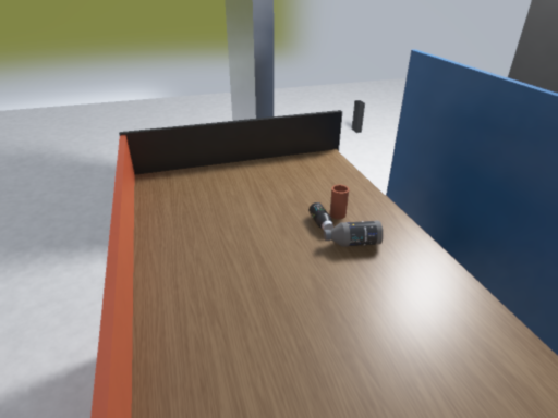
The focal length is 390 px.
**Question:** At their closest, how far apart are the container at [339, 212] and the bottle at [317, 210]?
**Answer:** ~2 cm

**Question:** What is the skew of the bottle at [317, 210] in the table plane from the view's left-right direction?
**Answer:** ~74°

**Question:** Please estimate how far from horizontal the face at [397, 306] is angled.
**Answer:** ~0°

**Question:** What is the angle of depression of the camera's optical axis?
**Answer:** ~32°

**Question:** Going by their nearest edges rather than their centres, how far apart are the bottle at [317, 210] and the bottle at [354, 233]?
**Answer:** ~2 cm

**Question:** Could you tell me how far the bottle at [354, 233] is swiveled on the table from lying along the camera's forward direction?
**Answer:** ~84°

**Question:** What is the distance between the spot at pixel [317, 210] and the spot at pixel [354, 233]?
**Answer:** ~15 cm

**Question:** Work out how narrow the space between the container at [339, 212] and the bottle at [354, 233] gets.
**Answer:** ~9 cm

